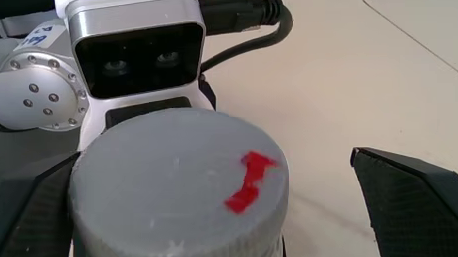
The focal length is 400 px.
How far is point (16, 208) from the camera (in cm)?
6.7
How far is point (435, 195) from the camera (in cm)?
7.0
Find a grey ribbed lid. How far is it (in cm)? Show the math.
Position in the image: (153, 182)
Edge pixels: (70, 196), (287, 196)
Apparent span = 287 − 70 = 217 px
True span ≈ 4.2 cm
Distance = focal length × true span ÷ apparent span = 400 × 4.2 ÷ 217 = 7.7 cm
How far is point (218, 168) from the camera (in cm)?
7.8
